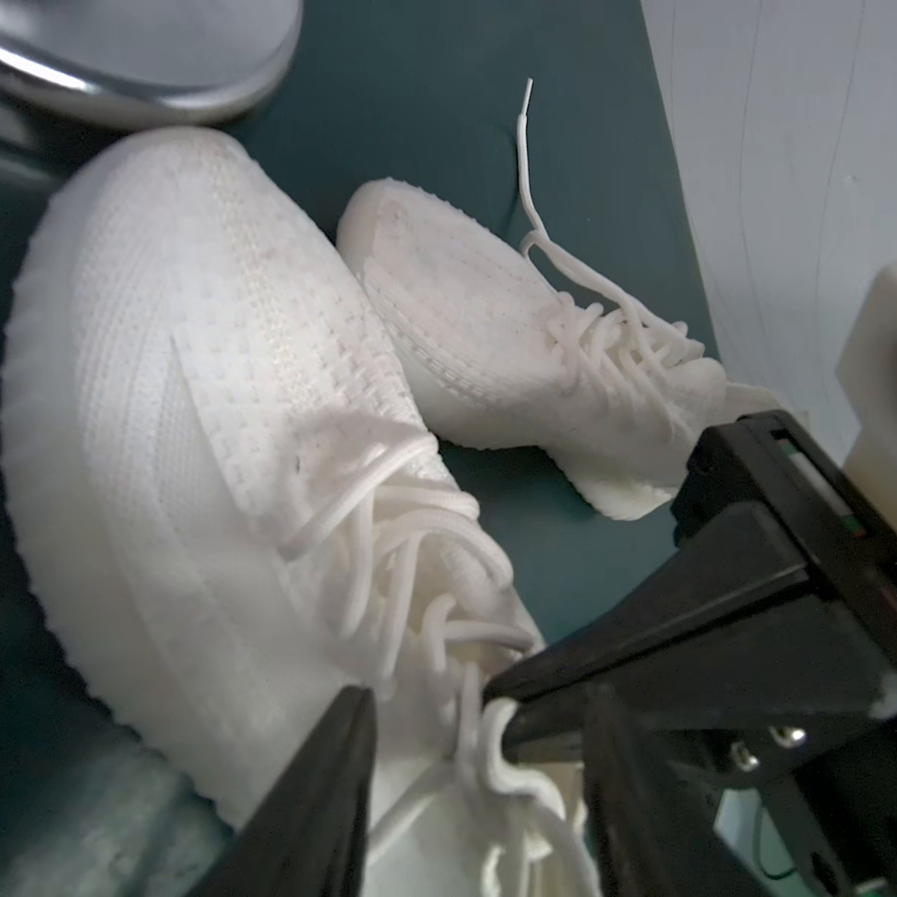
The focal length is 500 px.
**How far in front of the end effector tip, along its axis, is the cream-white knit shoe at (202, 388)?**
approximately 4.0 cm

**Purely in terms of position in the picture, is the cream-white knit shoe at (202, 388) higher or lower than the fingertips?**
higher

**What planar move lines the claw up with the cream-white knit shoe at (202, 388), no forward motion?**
6.0 cm to the left / 4.7 cm up

